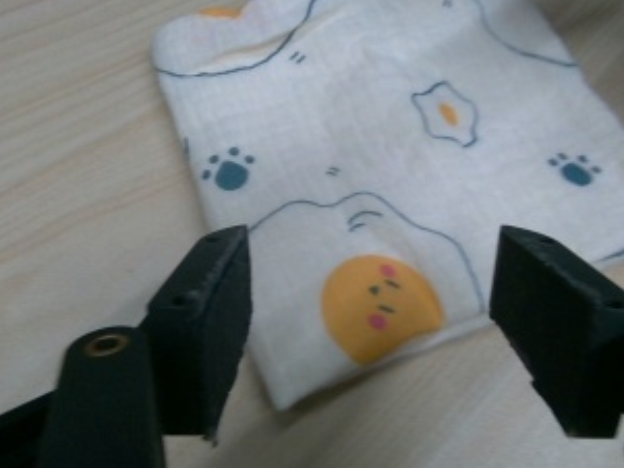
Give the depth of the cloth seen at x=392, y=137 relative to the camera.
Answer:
0.155 m
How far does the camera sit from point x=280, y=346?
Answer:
0.127 m
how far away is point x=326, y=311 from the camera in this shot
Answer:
0.129 m
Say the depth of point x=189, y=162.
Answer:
0.154 m
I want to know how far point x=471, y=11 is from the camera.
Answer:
0.182 m
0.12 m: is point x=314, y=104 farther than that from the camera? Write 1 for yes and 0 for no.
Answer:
1
